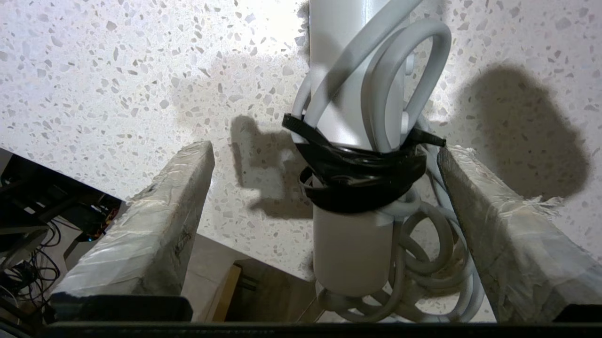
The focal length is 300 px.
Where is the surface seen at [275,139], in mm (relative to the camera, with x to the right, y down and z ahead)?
(-14, -16, 153)

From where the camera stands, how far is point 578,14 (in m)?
0.12

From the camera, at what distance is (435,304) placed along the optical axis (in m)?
0.18

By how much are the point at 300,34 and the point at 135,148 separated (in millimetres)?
106

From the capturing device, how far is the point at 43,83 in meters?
0.15

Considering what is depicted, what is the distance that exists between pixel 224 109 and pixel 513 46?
5.29 inches

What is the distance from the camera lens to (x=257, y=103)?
0.482 ft

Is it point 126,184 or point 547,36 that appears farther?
point 126,184

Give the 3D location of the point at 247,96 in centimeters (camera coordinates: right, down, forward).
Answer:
(-2.7, -3.6, 14.6)

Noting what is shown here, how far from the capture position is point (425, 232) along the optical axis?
0.523 feet

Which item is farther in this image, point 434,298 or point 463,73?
point 434,298

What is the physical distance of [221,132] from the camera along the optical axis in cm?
15.4

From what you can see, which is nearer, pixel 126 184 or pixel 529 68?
pixel 529 68

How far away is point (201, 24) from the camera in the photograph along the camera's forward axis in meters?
0.14

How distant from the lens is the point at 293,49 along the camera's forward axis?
0.14m

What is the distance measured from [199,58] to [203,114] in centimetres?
2.7

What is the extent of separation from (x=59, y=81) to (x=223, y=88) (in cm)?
8.5

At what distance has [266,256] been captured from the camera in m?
0.18

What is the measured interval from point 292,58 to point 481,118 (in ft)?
0.31

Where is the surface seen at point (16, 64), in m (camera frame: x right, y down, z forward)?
(-0.143, -0.053, 0.148)

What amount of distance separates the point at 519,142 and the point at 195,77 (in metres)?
0.16
